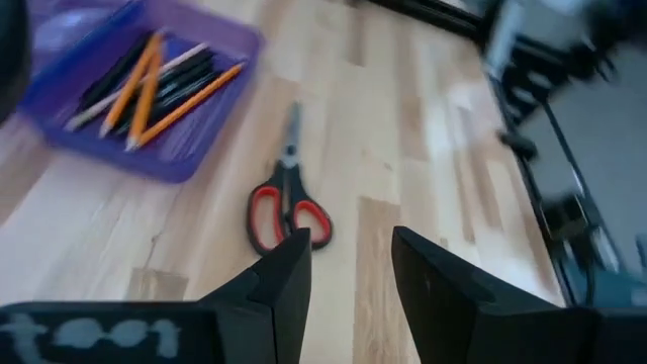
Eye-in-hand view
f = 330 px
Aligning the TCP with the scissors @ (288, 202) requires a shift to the left.
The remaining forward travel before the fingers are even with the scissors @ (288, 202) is 17.9 cm.
